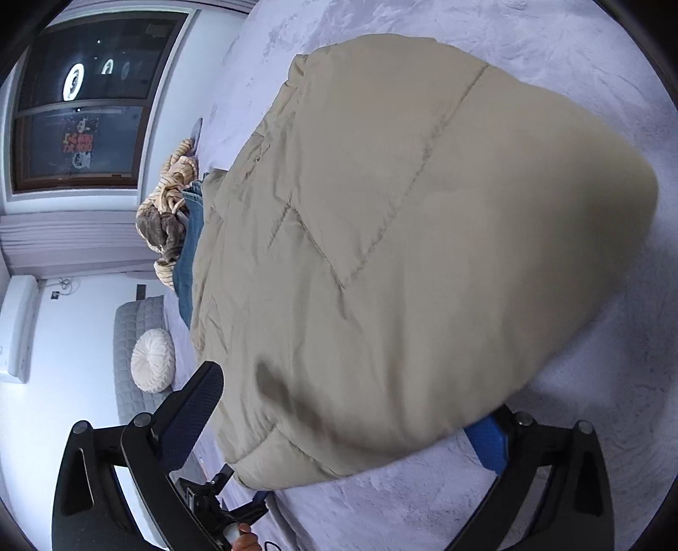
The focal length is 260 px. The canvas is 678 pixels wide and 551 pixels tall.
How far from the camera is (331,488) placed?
0.173 m

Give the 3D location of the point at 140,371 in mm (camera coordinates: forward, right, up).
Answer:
(1011, -962, -415)

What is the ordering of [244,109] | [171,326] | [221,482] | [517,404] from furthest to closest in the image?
[171,326] → [244,109] → [221,482] → [517,404]

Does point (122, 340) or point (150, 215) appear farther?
point (122, 340)

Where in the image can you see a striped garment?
[173, 178]

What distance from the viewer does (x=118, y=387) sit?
99.8cm

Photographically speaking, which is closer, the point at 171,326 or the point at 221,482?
the point at 221,482

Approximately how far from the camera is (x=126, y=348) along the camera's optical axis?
1154 millimetres

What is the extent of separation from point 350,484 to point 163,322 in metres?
1.541

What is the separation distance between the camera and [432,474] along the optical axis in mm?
106

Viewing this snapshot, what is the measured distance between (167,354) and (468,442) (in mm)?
1292

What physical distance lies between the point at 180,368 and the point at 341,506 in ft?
3.393

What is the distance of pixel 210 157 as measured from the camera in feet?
1.897

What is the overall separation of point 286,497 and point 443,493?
0.794ft

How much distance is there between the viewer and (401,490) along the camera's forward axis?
119 millimetres

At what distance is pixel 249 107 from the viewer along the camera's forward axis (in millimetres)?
344

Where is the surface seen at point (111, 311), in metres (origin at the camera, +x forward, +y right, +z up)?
(1.404, -1.600, -0.159)

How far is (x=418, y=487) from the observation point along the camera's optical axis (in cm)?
11.1
